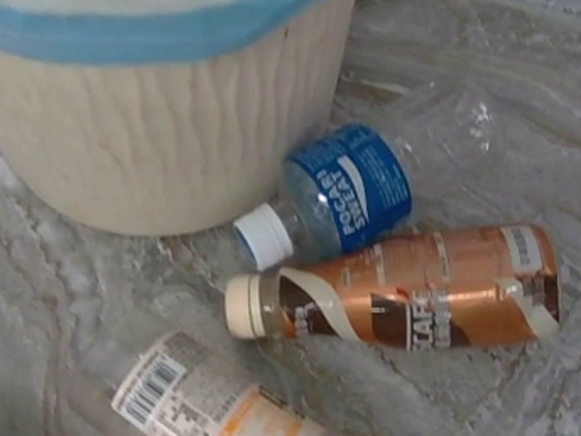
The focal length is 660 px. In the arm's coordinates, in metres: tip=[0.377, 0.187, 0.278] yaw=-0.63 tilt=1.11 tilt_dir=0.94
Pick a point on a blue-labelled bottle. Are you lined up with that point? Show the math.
Blue-labelled bottle: pixel (343, 190)
Spot straight below the gripper: below the image
Offset right in the image ≈ 0.027 m
Offset up in the image ≈ 0.155 m
Image right, in the arm's axes = (cos(yaw), sin(yaw)) = (cos(-0.63), sin(-0.63)) = (0.808, -0.589)
Image up, in the arm's axes = (-sin(yaw), cos(yaw)) = (0.589, 0.808)
Move = offset right × image right + offset up × image up = 0.027 × (0.808, -0.589) + 0.155 × (0.589, 0.808) = (0.113, 0.109) m
Goal = tip + move = (0.377, 0.187) + (0.113, 0.109) = (0.490, 0.296) m
Length of the move = √(0.113² + 0.109²) = 0.157 m
Lined up (within 0.02 m)? 0.157 ≥ 0.02, so no
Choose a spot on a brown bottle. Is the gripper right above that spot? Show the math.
Brown bottle: pixel (416, 308)
Spot straight below the gripper: below the image
Offset right in the image ≈ 0.059 m
Offset up in the image ≈ 0.097 m
Image right, in the arm's axes = (cos(yaw), sin(yaw)) = (cos(-0.63), sin(-0.63)) = (0.808, -0.589)
Image up, in the arm's axes = (-sin(yaw), cos(yaw)) = (0.589, 0.808)
Move = offset right × image right + offset up × image up = 0.059 × (0.808, -0.589) + 0.097 × (0.589, 0.808) = (0.105, 0.044) m
Goal = tip + move = (0.377, 0.187) + (0.105, 0.044) = (0.482, 0.231) m
Length of the move = √(0.105² + 0.044²) = 0.114 m
Lined up (within 0.02 m)? 0.114 ≥ 0.02, so no
